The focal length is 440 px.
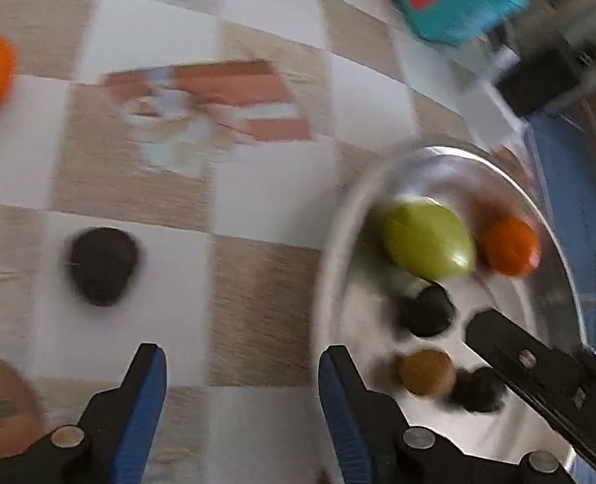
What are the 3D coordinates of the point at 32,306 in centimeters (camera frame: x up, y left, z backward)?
(-2.3, 9.3, -13.1)

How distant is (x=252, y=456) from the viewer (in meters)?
0.157

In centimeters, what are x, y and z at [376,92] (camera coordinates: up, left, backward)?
(9.2, -5.0, -25.5)

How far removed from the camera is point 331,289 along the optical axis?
0.158m

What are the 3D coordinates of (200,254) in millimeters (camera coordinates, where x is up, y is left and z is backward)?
(-5, 39, -170)

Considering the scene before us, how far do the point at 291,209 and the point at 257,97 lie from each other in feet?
0.195

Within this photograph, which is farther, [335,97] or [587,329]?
[587,329]

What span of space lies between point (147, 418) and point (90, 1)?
0.633 feet

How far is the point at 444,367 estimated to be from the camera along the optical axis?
19.2cm

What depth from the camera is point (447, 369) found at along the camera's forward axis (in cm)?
19.2

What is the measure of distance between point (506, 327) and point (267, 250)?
0.352 ft

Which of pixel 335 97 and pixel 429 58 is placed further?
pixel 429 58

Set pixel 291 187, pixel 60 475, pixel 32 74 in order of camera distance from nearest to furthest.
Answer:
pixel 60 475, pixel 32 74, pixel 291 187

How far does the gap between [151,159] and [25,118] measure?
57 millimetres

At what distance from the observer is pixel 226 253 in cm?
17.7

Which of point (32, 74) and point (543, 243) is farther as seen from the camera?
point (543, 243)

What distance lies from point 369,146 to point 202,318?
136 mm

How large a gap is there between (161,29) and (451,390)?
244 millimetres

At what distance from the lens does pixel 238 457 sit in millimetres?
154

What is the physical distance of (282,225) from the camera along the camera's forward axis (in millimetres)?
194

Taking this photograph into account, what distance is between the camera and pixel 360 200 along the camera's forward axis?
0.585ft

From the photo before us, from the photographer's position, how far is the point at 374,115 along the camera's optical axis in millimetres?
247

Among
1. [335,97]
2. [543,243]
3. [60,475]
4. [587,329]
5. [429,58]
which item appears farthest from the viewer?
[587,329]
